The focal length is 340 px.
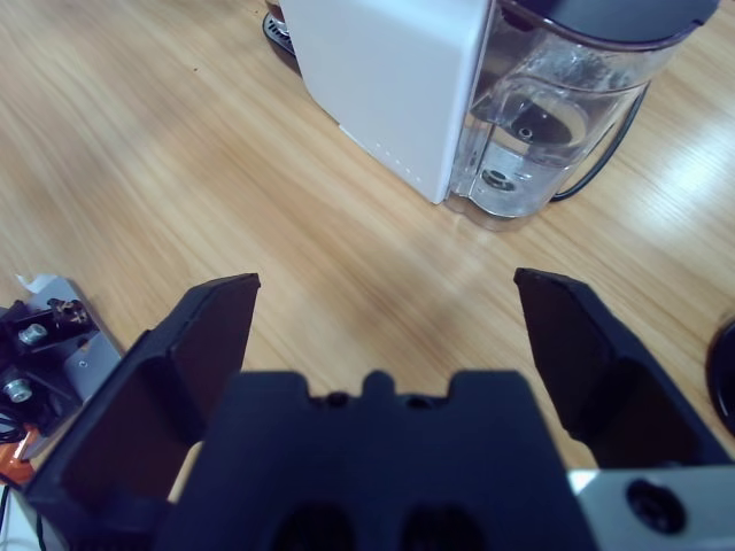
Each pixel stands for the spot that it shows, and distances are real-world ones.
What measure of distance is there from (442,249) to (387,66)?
0.136 meters

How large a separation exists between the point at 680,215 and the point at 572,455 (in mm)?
216

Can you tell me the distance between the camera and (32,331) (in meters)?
0.244

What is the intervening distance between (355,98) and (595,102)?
0.554ft

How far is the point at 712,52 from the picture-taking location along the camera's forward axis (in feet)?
1.047

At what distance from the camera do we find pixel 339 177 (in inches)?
12.08

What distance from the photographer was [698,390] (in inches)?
9.50

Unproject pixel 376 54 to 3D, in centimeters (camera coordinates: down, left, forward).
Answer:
(-14.1, 0.1, 20.2)

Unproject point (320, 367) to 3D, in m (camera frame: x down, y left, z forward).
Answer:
(0.059, 0.043, 0.263)

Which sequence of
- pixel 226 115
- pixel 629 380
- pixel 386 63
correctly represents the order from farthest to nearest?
1. pixel 226 115
2. pixel 386 63
3. pixel 629 380

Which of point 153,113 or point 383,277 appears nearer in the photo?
point 383,277

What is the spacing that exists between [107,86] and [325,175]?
27.1cm

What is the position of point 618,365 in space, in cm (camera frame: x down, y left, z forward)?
(1.6, -5.2, 7.3)

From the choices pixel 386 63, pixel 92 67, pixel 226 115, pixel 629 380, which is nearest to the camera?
pixel 629 380

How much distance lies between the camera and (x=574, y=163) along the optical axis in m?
0.206

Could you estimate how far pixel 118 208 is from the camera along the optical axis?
0.312 m

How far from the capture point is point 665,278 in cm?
26.4

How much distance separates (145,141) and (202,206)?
101 mm

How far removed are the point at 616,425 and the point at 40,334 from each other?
347 mm

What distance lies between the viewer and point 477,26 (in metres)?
0.147

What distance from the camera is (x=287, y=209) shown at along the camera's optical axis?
301 mm

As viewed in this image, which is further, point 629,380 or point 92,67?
point 92,67

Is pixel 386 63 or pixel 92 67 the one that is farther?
pixel 92 67
